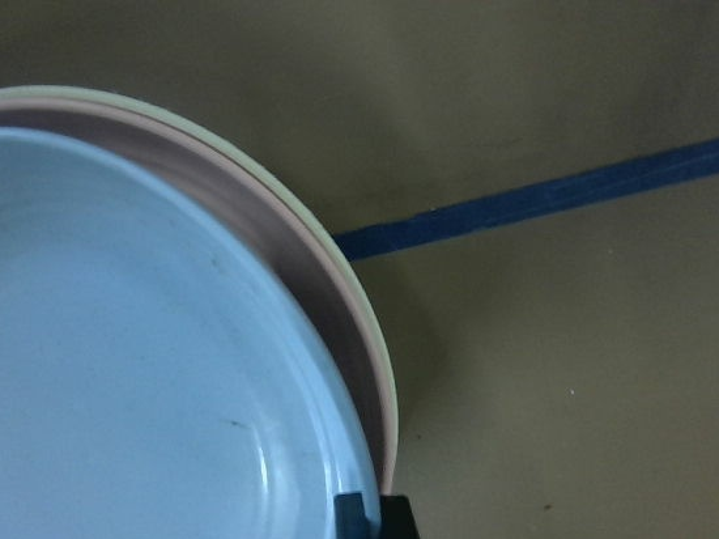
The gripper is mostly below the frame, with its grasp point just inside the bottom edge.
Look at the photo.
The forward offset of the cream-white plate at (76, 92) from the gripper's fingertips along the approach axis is 1.1 cm.
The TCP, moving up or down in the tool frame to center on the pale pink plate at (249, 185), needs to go 9.3 cm up.
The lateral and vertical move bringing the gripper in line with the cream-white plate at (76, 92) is 7.8 cm left and 11.7 cm up.
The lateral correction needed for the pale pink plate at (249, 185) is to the left.
